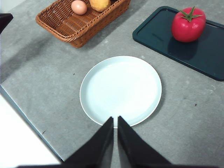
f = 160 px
(1) Looking at the picture, what's the actual width of the single tomato at x=188, y=24? In metres, please.
Solution: 0.072
